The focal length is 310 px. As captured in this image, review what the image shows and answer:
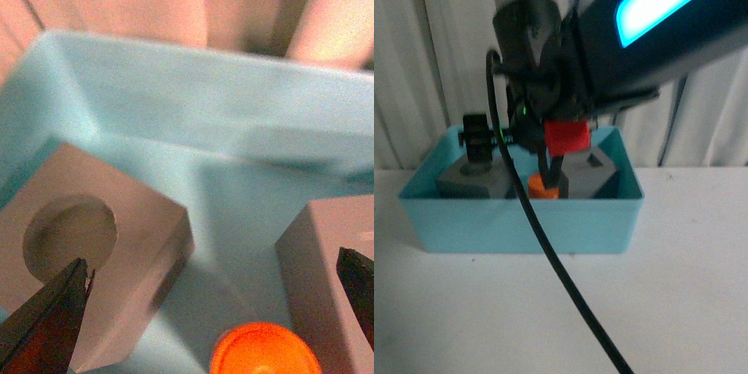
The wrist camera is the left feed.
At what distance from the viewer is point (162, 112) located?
24.8cm

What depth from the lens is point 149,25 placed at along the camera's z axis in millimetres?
220

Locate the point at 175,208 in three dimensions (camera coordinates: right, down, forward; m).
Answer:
(-0.007, 0.012, 0.173)

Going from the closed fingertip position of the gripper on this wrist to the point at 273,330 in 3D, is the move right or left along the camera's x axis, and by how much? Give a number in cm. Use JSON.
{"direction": "right", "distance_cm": 3.6}

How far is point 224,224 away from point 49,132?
15.7cm

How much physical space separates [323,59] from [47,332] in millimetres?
216

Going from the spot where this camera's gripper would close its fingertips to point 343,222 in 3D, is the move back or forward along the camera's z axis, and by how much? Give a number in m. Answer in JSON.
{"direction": "forward", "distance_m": 0.067}

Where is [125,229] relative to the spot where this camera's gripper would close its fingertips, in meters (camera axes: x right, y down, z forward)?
(-0.037, -0.001, 0.065)

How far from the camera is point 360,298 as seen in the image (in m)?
0.09

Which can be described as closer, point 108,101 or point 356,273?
point 356,273

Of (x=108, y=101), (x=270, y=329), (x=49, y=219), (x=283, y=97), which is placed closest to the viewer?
(x=270, y=329)

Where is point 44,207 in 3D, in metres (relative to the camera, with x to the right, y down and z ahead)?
(-0.082, 0.012, 0.175)

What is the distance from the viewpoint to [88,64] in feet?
0.72

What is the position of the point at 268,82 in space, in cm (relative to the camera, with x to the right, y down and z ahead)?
(5.1, -6.5, 19.7)

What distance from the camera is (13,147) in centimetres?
21.2

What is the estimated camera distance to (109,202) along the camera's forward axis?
17.3 centimetres

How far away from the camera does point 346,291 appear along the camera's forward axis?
0.10 m

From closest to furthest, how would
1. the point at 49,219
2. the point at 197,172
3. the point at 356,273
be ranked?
the point at 356,273
the point at 49,219
the point at 197,172

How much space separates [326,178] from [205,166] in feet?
0.34

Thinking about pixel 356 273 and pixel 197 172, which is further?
pixel 197 172

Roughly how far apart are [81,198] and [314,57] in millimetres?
174

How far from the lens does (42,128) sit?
0.764ft

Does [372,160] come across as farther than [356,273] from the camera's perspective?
Yes

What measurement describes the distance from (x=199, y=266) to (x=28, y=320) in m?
0.18

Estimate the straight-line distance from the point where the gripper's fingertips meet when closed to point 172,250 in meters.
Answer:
0.08

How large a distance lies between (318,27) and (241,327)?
0.576 feet

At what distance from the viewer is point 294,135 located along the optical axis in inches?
9.17
